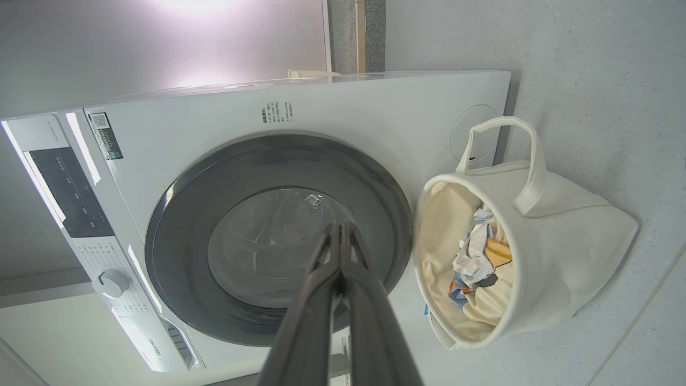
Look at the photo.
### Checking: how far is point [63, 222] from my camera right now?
16.0 in

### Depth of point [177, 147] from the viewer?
15.3 in

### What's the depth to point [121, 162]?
14.7 in

